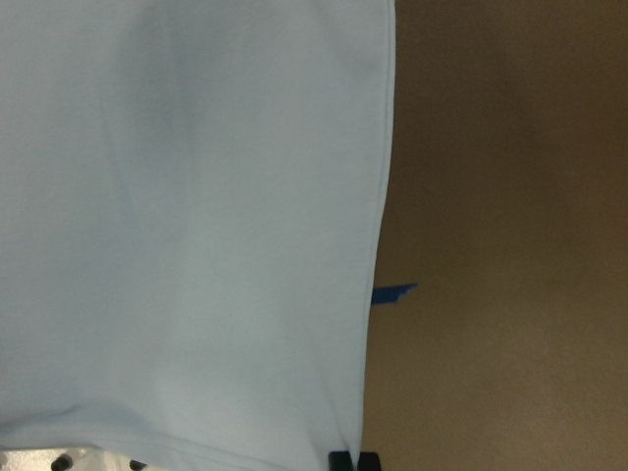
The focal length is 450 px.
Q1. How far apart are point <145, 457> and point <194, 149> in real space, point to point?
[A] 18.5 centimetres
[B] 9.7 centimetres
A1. A

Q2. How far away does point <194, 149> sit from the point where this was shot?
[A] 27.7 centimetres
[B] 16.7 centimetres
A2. A

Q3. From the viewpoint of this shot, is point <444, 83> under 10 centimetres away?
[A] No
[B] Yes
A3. A

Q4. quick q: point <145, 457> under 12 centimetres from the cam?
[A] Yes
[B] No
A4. B

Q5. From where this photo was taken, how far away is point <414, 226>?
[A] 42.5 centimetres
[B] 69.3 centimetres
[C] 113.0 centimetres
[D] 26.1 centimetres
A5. D

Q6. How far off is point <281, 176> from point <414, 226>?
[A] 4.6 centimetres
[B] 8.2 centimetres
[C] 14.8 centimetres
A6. B

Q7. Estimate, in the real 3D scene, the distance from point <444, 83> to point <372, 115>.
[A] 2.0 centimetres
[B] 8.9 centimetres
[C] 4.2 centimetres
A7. C

